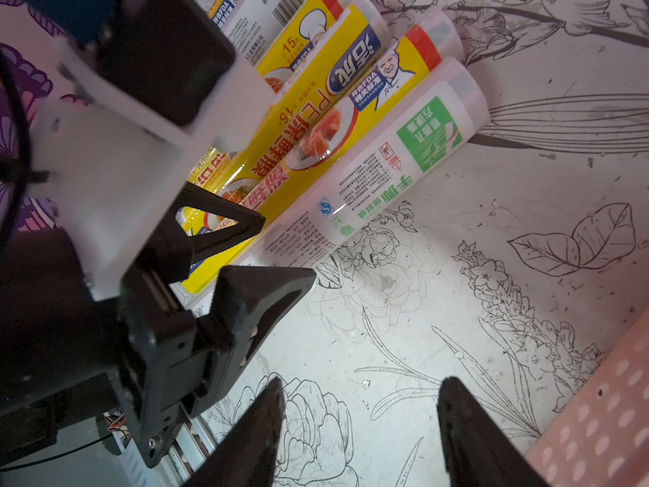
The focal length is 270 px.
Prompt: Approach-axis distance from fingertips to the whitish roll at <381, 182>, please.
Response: 11.0 centimetres or so.

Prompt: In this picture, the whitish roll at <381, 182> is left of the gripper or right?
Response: Hmm, right.

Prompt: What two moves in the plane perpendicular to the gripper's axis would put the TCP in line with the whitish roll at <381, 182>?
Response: Move the gripper 1.0 centimetres to the right and 3.9 centimetres up.

